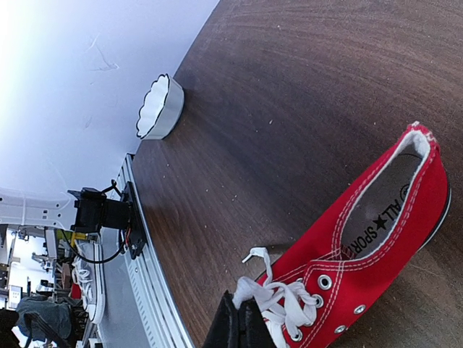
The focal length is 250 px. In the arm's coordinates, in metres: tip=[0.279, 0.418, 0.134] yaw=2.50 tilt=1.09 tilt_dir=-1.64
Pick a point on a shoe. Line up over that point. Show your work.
Shoe: at (328, 279)
Where the gripper would land: (317, 291)
Gap right in the picture ≈ 0.010 m
Gap up in the picture ≈ 0.007 m
Picture right, in the arm's axes = (cos(yaw), sin(yaw)) = (cos(2.50), sin(2.50)) = (-0.801, 0.598)
Picture up, in the arm's axes = (-sin(yaw), cos(yaw)) = (-0.598, -0.801)
Move = gap right × picture right + gap up × picture up = 0.010 × (-0.801, 0.598) + 0.007 × (-0.598, -0.801) = (-0.012, 0.000) m
Target = tip + move = (0.279, 0.418) + (-0.012, 0.000) = (0.267, 0.418) m
Length of the move = √((-0.012)² + 0.000²) = 0.012 m
Lined up before the move (within 0.02 m)? 0.012 < 0.02, so yes
